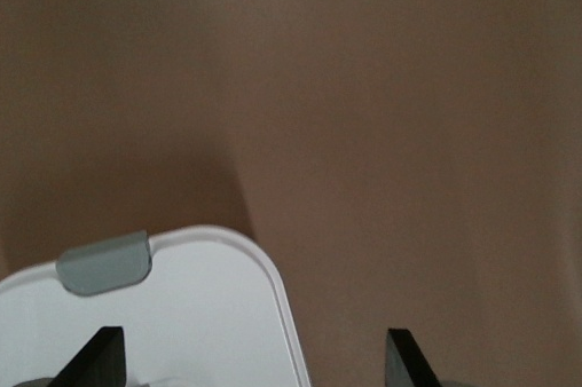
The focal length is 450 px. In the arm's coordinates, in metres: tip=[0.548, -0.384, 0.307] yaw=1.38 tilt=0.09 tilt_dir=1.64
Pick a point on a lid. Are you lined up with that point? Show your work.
Lid: pixel (219, 382)
Where the gripper would land: (250, 257)
Offset right in the picture ≈ -0.027 m
Offset up in the picture ≈ -0.095 m
Picture right, in the arm's axes = (cos(yaw), sin(yaw)) = (cos(1.38), sin(1.38)) = (0.190, 0.982)
Picture up, in the arm's axes = (-sin(yaw), cos(yaw)) = (-0.982, 0.190)
Move = offset right * picture right + offset up * picture up = -0.027 * (0.190, 0.982) + (-0.095) * (-0.982, 0.190) = (0.088, -0.045) m
New position = tip + move = (0.548, -0.384) + (0.088, -0.045) = (0.636, -0.429) m
Distance to move = sqrt(0.088^2 + (-0.045)^2) = 0.099 m
Lined up (within 0.02 m)? 0.099 >= 0.02, so no
